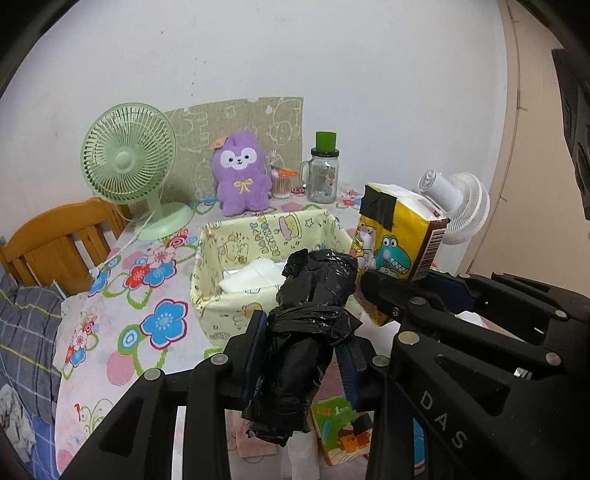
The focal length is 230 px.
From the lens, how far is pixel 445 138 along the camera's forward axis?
2.233 ft

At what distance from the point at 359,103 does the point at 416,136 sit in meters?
0.270

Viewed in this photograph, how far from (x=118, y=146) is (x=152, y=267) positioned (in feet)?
0.822

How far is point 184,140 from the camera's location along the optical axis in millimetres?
504

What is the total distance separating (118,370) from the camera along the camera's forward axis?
0.698 feet

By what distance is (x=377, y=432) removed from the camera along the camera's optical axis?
0.043 m

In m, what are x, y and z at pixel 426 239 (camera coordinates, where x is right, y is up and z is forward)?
(0.057, 0.008, 0.088)

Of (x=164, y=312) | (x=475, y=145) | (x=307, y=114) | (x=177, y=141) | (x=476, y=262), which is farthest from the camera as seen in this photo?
(x=476, y=262)

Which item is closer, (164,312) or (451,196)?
(164,312)

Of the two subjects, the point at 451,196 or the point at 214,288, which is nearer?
the point at 214,288

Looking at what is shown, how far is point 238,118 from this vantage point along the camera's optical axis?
51.3cm

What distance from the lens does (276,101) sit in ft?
1.667

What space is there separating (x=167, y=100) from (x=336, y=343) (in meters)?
0.662

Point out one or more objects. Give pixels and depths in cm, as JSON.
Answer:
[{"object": "yellow cartoon-print fabric bin", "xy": [235, 259], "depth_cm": 35.1}, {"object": "crumpled black plastic bag roll", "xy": [313, 318], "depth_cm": 9.9}]

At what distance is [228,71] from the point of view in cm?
41.9

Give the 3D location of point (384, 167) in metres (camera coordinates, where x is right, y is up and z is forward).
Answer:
(0.306, 0.321, 0.712)

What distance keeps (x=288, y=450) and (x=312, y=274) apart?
0.628 ft

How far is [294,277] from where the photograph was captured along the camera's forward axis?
0.425 ft
